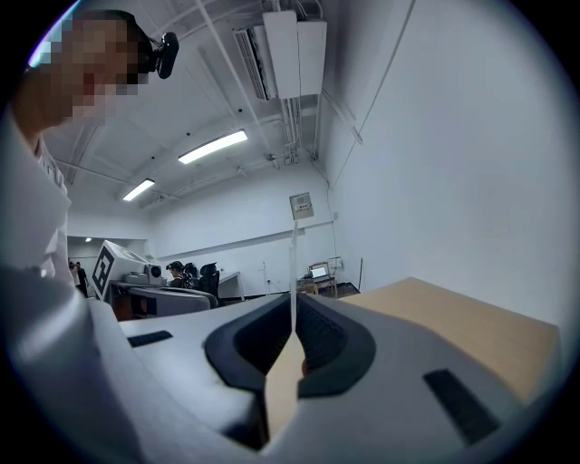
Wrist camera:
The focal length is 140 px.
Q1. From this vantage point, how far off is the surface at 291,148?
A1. About 249.5cm

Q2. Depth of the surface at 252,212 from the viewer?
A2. About 304.8cm

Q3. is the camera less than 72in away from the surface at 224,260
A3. Nope

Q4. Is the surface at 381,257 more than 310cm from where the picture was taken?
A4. Nope

